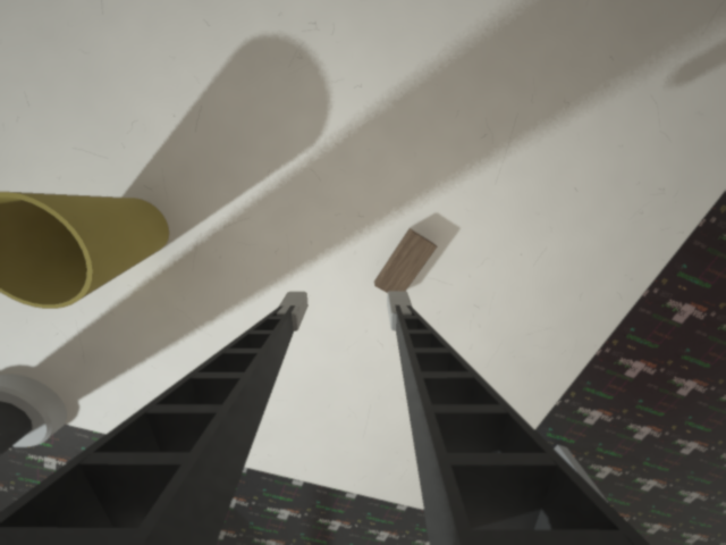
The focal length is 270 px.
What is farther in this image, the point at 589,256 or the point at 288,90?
the point at 589,256

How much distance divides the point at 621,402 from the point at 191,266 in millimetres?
1658

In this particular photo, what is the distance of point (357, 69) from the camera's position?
0.214m

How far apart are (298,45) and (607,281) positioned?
356 mm

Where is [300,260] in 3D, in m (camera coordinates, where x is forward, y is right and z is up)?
(0.267, -0.061, 0.012)

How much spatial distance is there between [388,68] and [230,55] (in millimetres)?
122

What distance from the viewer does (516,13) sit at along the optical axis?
20.3cm

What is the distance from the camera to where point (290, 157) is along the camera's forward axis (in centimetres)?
23.5

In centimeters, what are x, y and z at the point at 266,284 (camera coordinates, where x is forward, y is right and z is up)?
(27.5, -9.7, -1.2)

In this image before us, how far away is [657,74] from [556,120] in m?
0.080

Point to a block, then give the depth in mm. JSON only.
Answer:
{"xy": [405, 262], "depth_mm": 253}

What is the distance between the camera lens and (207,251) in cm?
26.2

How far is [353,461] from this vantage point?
36.3cm

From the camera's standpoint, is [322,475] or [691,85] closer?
[691,85]

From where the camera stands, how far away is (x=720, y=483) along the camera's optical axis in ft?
4.459

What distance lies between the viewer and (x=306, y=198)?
0.247 m

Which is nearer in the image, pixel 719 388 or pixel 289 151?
pixel 289 151

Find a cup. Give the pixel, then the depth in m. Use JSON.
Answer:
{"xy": [55, 253], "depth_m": 0.206}

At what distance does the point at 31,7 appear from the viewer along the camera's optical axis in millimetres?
198
